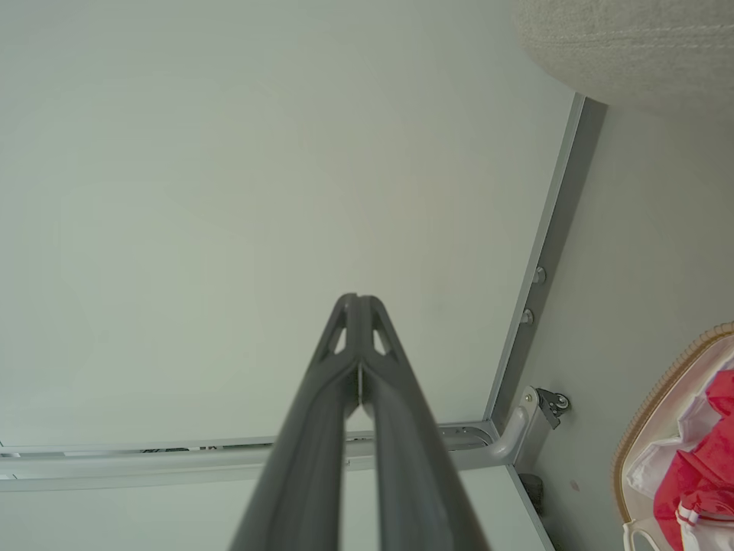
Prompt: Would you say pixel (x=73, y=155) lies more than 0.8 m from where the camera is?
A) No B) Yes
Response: A

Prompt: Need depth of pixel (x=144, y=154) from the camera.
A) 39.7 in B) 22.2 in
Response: B

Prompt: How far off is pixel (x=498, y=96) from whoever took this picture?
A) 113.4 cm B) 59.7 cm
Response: B

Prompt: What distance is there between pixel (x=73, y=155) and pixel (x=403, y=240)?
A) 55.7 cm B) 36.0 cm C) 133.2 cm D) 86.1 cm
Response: A

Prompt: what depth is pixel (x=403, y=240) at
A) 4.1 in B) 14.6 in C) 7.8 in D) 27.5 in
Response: D

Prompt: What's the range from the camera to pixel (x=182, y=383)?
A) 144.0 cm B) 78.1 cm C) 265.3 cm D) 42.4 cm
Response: B

